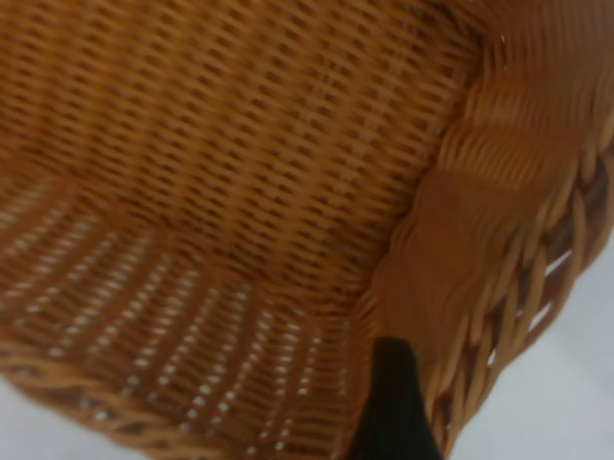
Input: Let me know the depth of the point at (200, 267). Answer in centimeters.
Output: Roughly 23.8 centimeters
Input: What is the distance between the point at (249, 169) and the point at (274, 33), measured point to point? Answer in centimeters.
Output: Roughly 5.3 centimeters
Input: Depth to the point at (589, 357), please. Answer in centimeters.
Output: Roughly 23.9 centimeters
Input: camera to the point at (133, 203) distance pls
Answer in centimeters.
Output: Roughly 24.6 centimeters
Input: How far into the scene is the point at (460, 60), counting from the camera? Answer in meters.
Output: Roughly 0.214 meters
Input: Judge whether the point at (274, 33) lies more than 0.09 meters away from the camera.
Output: Yes
